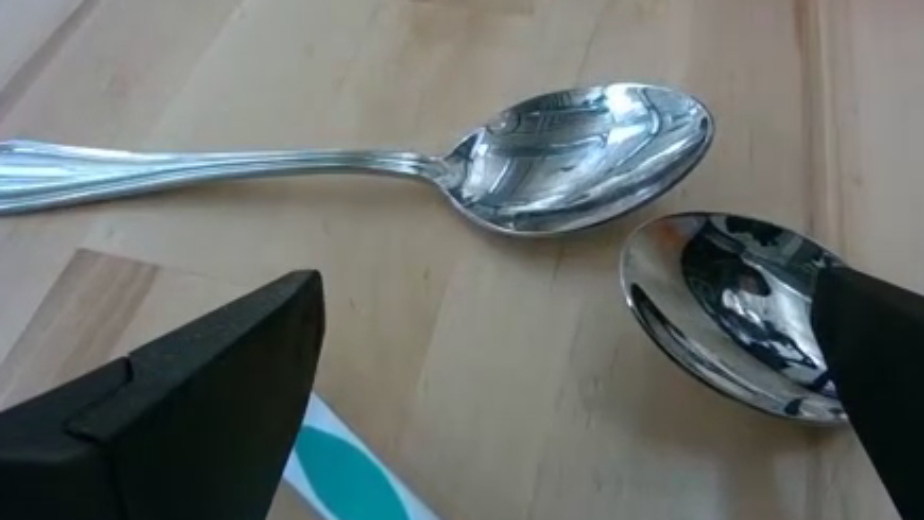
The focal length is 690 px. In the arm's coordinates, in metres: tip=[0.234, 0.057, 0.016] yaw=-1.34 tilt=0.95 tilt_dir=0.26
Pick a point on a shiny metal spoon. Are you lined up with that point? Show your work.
Shiny metal spoon: pixel (583, 151)
Spot straight below the gripper: (565, 375)
Gap right in the image ≈ 0.005 m
Gap up in the image ≈ 0.043 m
Image right, in the arm's axes = (cos(yaw), sin(yaw)) = (cos(-1.34), sin(-1.34)) = (0.229, -0.973)
Image up, in the arm's axes = (-sin(yaw), cos(yaw)) = (0.973, 0.229)
Move = gap right × image right + gap up × image up = 0.005 × (0.229, -0.973) + 0.043 × (0.973, 0.229) = (0.043, 0.005) m
Target = tip + move = (0.234, 0.057) + (0.043, 0.005) = (0.277, 0.062) m
Distance to move = √(0.043² + 0.005²) = 0.043 m
Lined up (within 0.02 m)? 0.043 ≥ 0.02, so no
